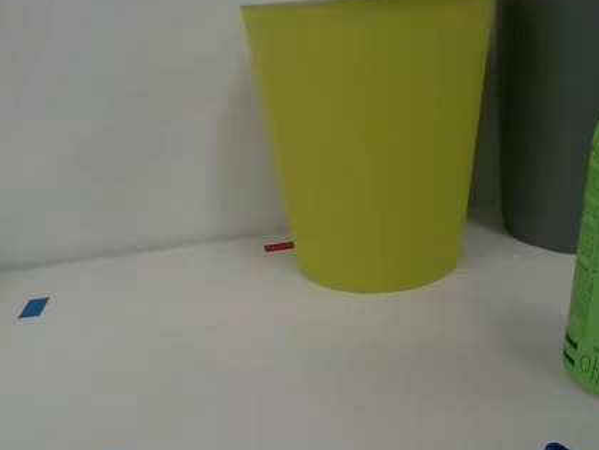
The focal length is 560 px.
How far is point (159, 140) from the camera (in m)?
0.556
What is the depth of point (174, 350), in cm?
42.7
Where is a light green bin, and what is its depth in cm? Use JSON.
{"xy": [374, 130], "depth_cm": 40.5}
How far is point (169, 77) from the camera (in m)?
0.531
